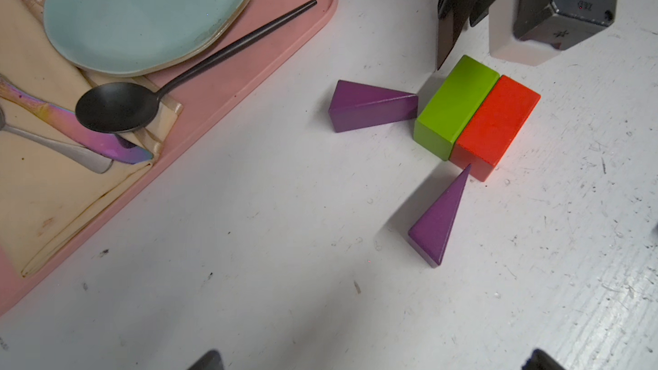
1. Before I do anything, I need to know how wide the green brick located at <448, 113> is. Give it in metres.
Roughly 0.03 metres
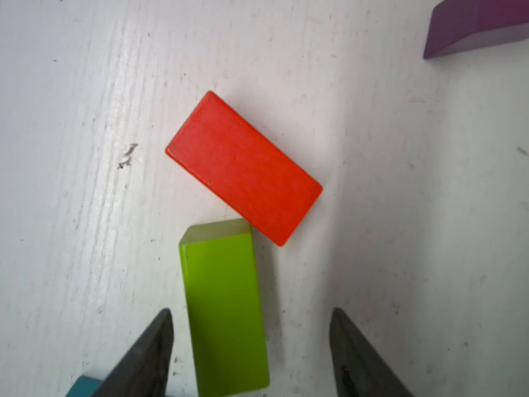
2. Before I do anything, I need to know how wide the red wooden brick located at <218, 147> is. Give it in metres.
Roughly 0.03 metres
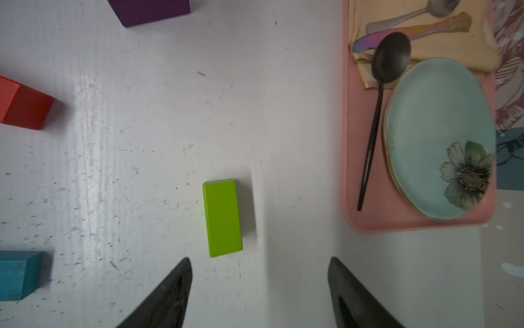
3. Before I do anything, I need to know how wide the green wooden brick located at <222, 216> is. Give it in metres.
Roughly 0.03 metres
